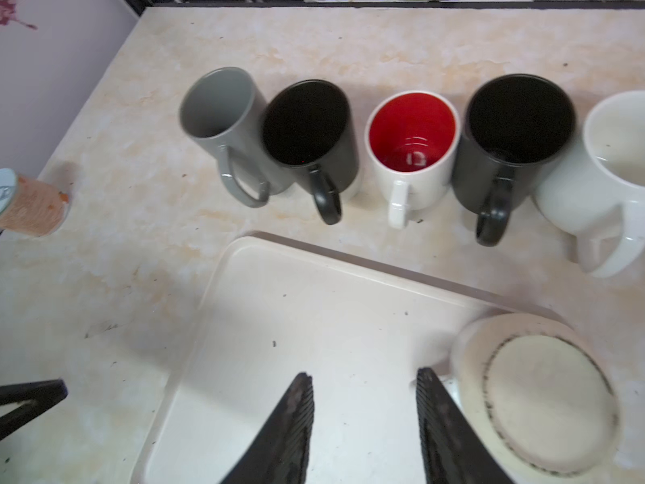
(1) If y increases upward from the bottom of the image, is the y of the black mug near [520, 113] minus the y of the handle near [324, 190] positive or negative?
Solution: positive
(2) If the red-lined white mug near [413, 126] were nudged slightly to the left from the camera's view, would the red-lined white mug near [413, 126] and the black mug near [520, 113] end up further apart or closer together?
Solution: further apart
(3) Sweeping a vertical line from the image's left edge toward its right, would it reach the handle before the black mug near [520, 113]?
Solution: yes
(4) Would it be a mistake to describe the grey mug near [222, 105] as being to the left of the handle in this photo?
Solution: no
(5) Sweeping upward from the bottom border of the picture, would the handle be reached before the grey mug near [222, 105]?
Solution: yes
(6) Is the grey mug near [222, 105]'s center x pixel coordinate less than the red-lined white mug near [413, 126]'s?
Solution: yes
